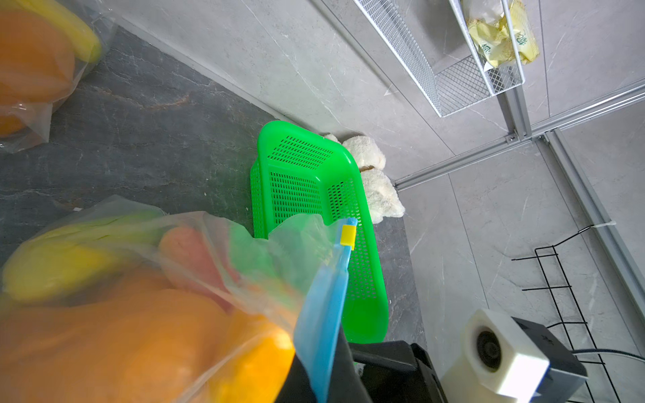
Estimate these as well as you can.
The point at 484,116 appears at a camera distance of 25.0 inches.
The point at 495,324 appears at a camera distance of 5.1 inches.
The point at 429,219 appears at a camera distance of 33.5 inches.
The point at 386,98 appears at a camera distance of 21.7 inches.
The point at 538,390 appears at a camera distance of 4.7 inches.
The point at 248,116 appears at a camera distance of 18.4 inches.
